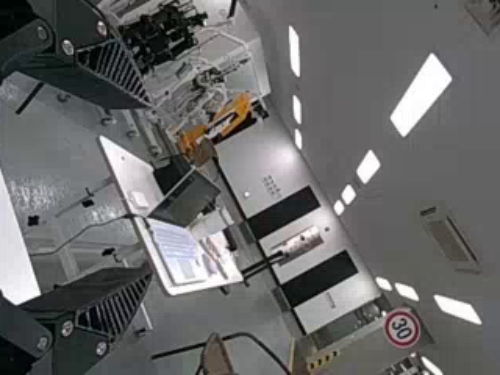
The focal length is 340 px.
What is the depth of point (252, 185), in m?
8.69
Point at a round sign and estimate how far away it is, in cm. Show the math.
Location: (403, 324)
Edge pixels: (402, 310), (402, 347)
Size in the image = 347 − 310 = 37 px
Physical size ≈ 46.4 cm
Distance from the camera = focal length × physical size ÷ size in the image = 340 × 46.4 ÷ 37 = 426.4 cm
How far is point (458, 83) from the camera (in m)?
2.53
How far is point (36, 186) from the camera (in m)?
1.91
